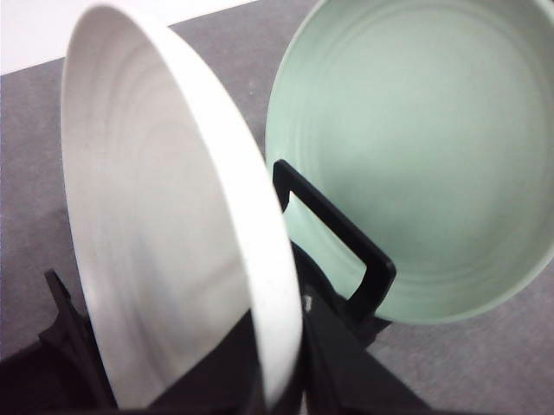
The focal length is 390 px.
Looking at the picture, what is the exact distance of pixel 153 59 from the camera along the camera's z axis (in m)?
0.13

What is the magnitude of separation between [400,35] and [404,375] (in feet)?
0.69

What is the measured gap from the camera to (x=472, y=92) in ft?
0.70

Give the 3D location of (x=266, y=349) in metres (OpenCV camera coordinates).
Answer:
(-0.005, 0.029, 0.080)

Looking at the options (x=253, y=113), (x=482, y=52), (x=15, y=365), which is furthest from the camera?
(x=253, y=113)

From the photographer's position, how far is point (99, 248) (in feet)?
0.75

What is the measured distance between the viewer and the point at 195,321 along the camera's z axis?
0.16 m

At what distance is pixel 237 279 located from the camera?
0.14 meters

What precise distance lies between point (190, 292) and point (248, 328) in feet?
0.24

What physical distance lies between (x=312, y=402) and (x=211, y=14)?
0.58 m

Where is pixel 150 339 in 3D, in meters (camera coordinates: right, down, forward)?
(-0.070, 0.068, 0.202)

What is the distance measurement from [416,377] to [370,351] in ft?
0.10

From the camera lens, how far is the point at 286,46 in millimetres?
505

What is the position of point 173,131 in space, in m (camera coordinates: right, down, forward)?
(-0.043, -0.028, 0.148)

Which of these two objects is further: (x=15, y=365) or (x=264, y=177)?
(x=15, y=365)

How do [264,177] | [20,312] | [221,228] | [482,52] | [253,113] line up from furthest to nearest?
[253,113], [20,312], [482,52], [221,228], [264,177]

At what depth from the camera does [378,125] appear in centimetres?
25.5

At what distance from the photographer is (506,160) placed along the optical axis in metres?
0.20

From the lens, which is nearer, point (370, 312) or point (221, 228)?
point (221, 228)

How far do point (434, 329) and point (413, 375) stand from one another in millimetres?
37

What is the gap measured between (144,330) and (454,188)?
18.7 cm

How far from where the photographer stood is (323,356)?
8.7 cm

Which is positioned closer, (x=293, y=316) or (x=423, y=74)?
(x=293, y=316)
